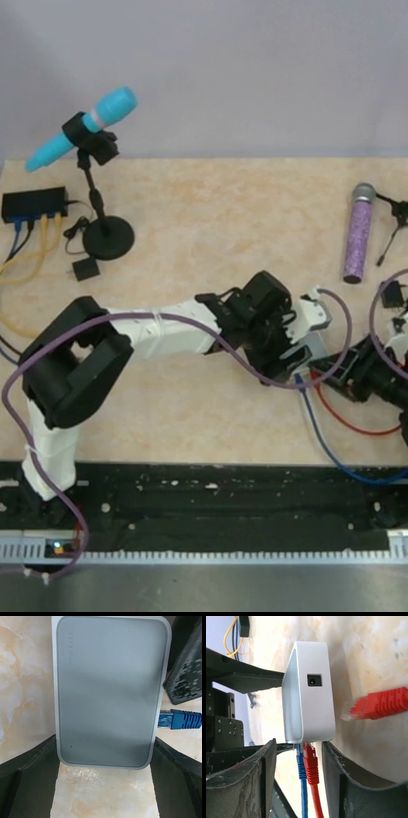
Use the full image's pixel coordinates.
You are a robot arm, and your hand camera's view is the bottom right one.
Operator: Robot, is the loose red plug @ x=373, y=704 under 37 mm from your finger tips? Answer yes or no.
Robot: no
